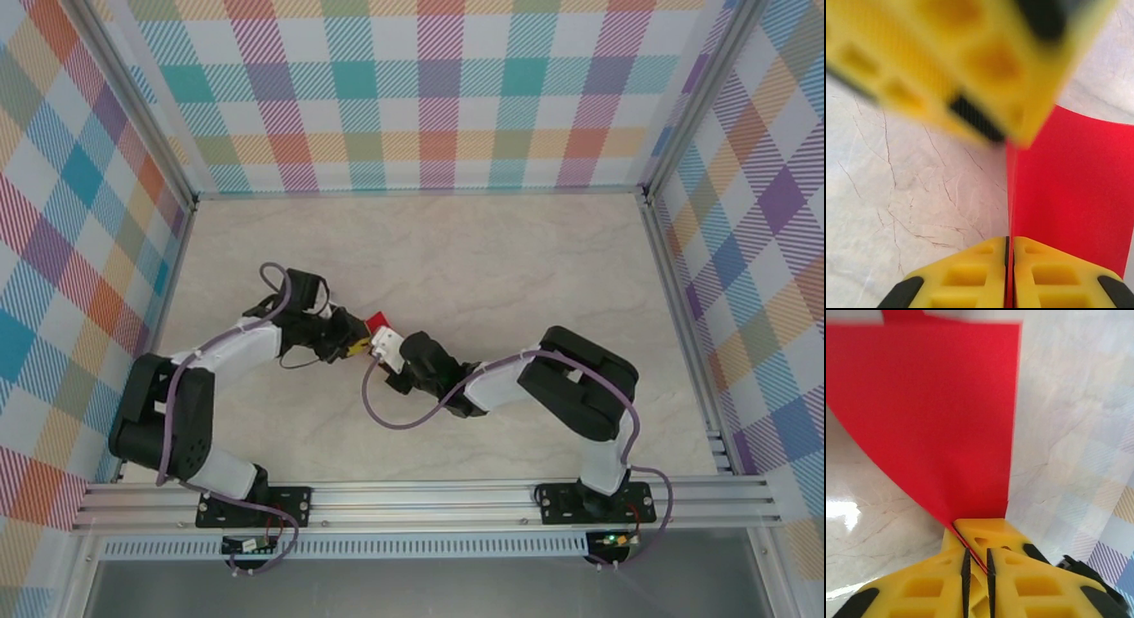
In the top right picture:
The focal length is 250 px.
Is the paper seen at column 1079, row 185 to the gripper's left or to its right? Format: JSON
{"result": "right"}
how far do the fingers have to go forward to get to the paper seen at column 1079, row 185
(in millimeters) Format: JSON
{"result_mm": 54}
